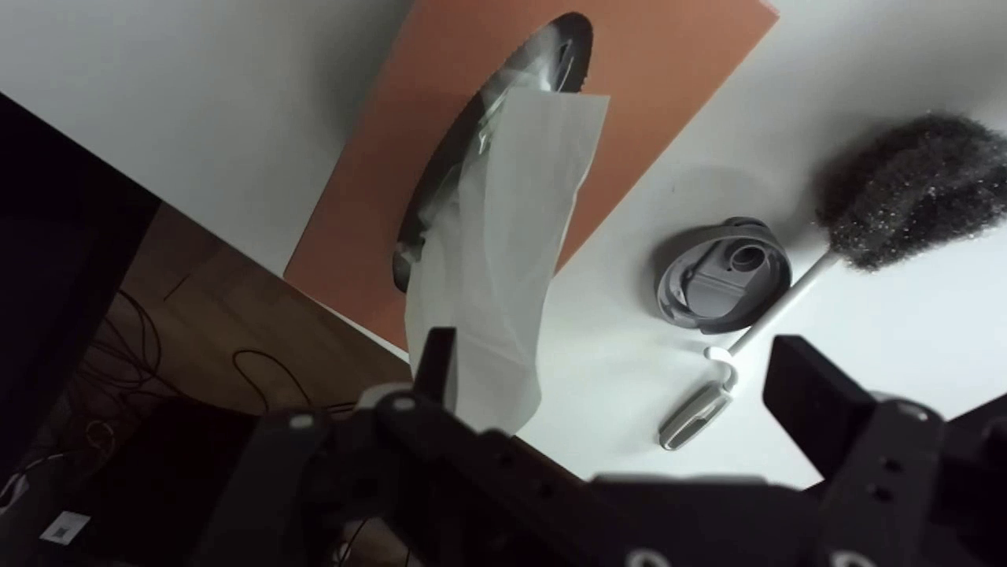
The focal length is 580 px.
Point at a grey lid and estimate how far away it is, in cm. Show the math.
Pixel: (719, 279)
Opposite edges: (677, 326), (770, 233)
Apparent size = √((770 - 677)² + (326 - 233)²) = 132 px
Real size ≈ 9.2 cm
Distance = focal length × real size / apparent size = 580 × 9.2 / 132 = 40.4 cm
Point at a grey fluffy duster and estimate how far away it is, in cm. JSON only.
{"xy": [920, 188], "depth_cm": 29.5}
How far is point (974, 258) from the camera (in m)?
0.370
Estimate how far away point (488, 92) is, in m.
0.231
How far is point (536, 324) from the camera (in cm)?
18.5
